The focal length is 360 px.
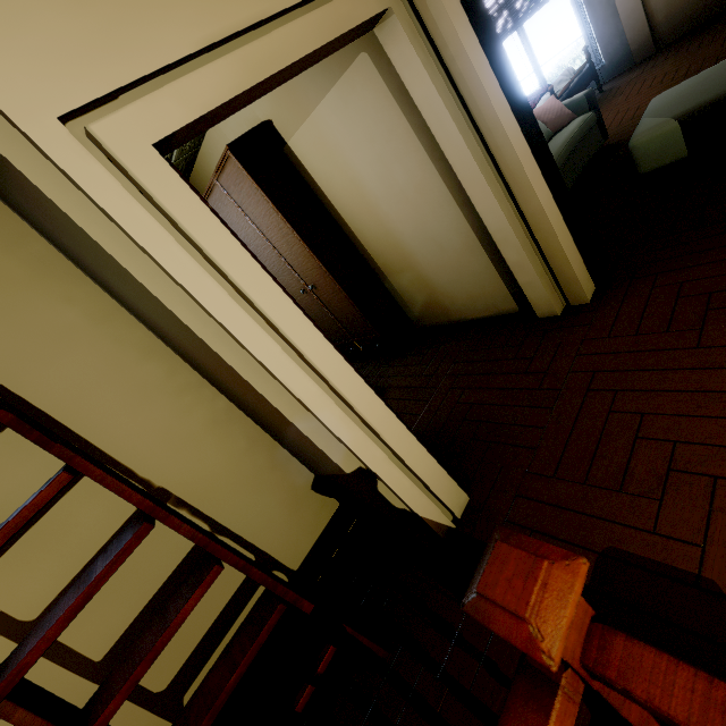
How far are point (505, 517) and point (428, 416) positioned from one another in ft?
3.46

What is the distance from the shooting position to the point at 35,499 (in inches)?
44.6

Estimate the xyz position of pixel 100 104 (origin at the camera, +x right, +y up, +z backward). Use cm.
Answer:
(-84, 82, -116)

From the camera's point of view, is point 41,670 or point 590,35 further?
point 590,35

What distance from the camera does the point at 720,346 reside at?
67.9 inches

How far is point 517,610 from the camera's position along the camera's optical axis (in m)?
0.49

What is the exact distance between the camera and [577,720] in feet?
3.77

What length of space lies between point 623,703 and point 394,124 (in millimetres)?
2847

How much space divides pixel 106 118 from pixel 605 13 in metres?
8.38

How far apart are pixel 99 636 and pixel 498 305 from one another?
10.7 feet

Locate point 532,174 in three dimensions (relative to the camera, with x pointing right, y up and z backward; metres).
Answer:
(1.02, 1.14, -2.19)

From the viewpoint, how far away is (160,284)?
1.23m

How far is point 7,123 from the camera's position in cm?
103

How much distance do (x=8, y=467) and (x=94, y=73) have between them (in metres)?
1.53

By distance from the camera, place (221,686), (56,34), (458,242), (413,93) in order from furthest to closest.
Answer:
(458,242) > (413,93) > (221,686) > (56,34)

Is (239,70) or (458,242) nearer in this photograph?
(239,70)

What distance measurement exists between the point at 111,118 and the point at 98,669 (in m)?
2.25

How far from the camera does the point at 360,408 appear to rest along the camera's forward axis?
162 cm

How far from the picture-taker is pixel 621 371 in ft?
6.48

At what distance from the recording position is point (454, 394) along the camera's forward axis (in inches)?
109

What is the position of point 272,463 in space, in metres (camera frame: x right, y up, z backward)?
(-0.53, -0.59, -2.14)

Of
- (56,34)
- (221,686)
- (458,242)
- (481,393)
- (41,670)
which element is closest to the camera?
(56,34)

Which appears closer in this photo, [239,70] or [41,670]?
[239,70]
